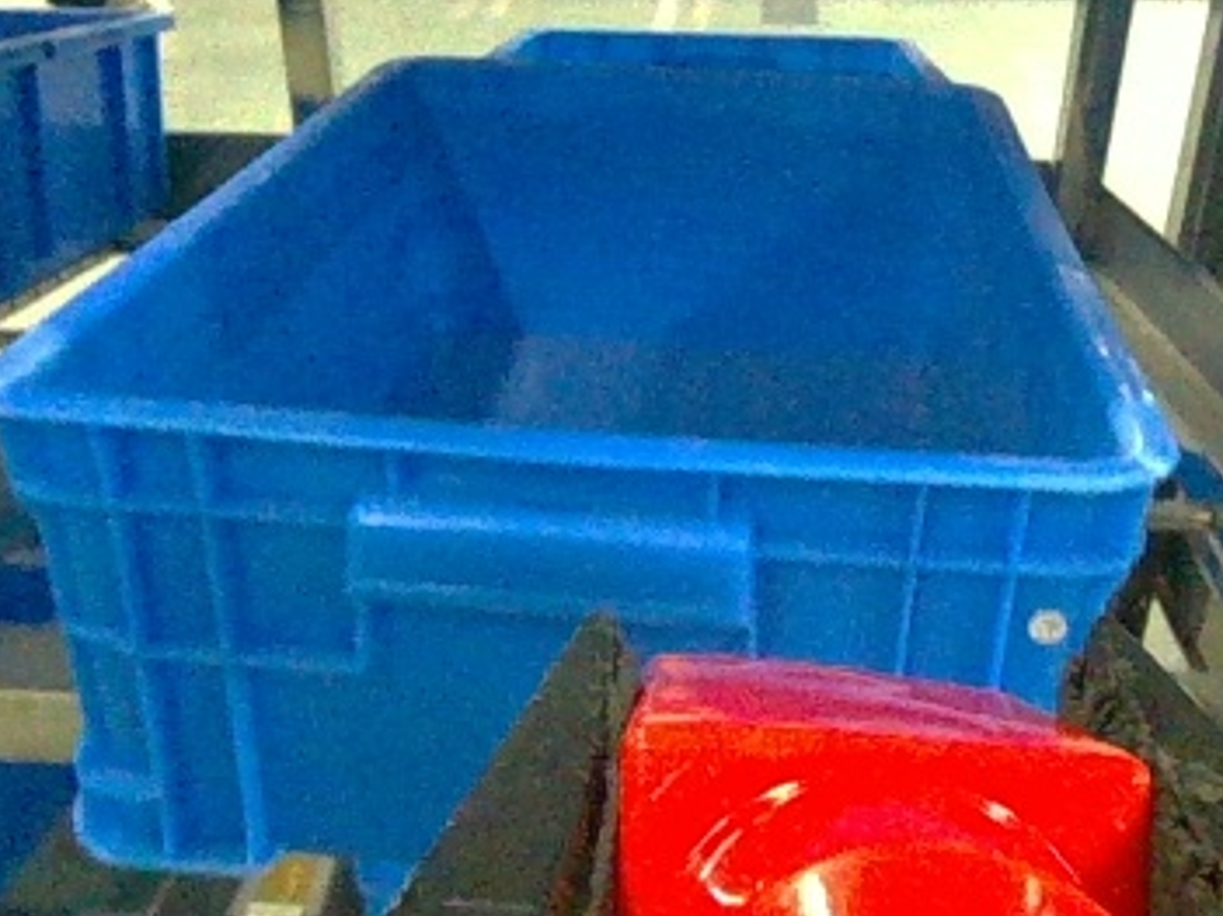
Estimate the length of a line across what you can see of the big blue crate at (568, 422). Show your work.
Actual span ≈ 33.3 cm
Opposite edges: (49, 554), (1093, 290)
Apparent span = √((1093 - 49)² + (554 - 290)²) = 1077 px
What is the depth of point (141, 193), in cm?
118.1
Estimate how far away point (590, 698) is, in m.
0.083
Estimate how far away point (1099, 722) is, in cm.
8.6
